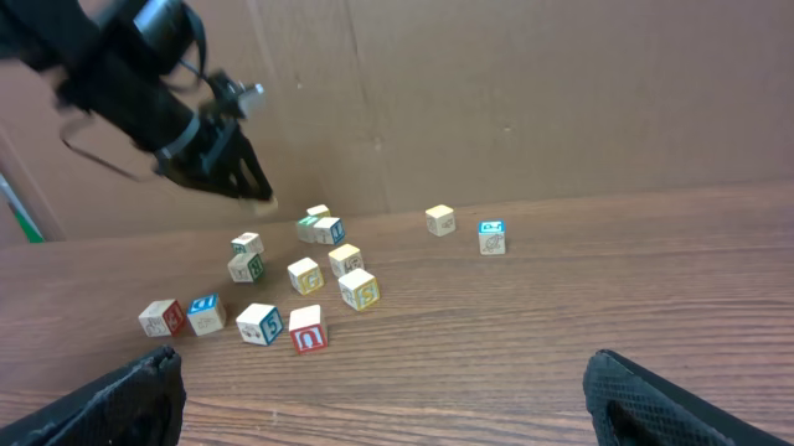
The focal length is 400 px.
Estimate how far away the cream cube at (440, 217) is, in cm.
56.6
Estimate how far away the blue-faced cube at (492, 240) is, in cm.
48.5
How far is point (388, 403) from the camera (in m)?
0.32
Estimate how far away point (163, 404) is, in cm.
8.5
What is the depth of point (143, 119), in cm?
35.5
